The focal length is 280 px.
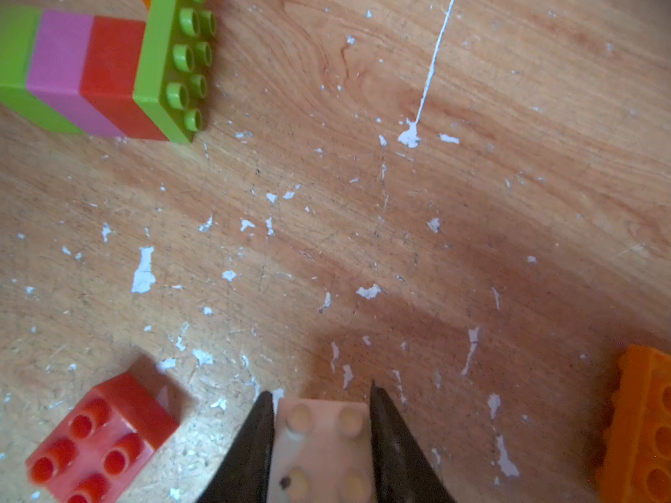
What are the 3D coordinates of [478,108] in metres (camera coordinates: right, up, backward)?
(0.052, 0.048, -0.104)

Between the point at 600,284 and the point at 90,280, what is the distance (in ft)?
0.663

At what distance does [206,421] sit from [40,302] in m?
0.079

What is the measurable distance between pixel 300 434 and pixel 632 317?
148 mm

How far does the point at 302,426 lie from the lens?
0.078 metres

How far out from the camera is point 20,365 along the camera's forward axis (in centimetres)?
11.0

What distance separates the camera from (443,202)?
0.351ft

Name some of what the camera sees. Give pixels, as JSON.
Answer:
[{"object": "white brick", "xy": [321, 444]}]

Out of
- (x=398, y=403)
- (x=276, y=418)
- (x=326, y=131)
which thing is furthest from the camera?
(x=398, y=403)

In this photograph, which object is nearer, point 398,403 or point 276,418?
point 276,418

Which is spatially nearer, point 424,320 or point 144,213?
point 144,213

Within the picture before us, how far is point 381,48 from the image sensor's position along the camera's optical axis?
0.108 metres

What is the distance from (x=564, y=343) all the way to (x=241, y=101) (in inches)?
6.39

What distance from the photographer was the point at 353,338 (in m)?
0.120

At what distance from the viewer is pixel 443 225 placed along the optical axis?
10.9 centimetres

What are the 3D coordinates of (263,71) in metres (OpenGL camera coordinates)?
(-0.028, 0.064, -0.105)

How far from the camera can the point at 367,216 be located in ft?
0.345

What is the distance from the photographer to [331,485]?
7.2cm
